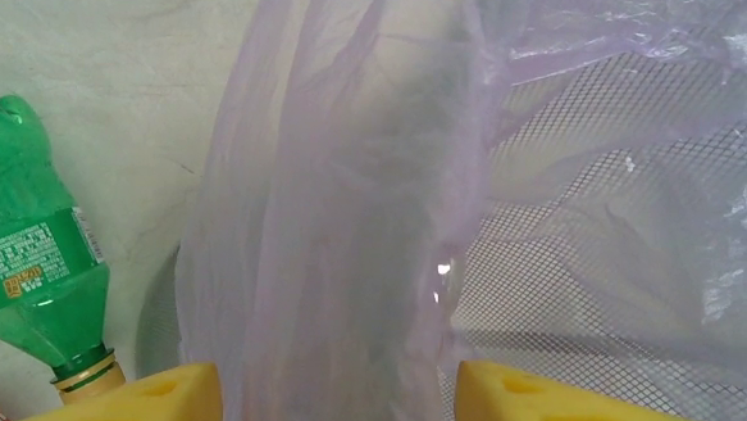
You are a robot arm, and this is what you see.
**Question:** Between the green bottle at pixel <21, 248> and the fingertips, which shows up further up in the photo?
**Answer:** The green bottle at pixel <21, 248> is further up in the photo.

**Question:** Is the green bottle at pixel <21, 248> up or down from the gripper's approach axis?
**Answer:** The gripper should go down.

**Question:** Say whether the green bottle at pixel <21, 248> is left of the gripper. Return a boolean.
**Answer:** true

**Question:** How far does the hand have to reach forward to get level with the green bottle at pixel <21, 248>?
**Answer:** That'd be 128 mm.

